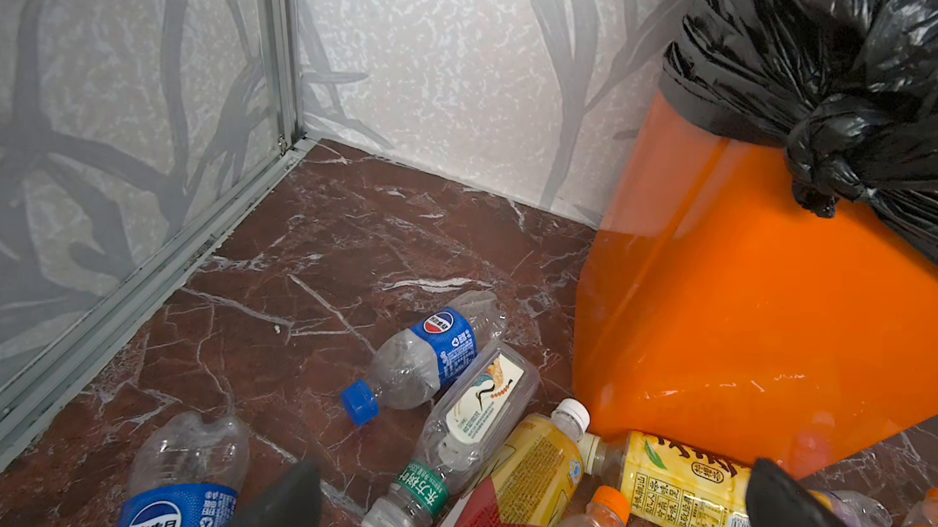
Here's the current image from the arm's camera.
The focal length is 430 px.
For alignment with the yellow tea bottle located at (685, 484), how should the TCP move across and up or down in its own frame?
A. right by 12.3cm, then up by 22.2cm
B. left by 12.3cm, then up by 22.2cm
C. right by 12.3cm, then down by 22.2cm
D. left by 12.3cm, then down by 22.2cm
C.
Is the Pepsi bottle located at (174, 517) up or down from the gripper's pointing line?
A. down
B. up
A.
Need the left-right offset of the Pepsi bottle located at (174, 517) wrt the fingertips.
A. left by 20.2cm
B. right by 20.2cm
A.
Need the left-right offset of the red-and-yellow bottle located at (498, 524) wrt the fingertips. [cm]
Left by 2.0cm
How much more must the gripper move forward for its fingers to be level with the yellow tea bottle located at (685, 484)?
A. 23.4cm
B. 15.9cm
B.
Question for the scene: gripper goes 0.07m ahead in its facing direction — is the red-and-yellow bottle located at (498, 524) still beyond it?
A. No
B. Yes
B.
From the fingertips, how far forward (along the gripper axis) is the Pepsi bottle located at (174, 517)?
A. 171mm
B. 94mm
B.
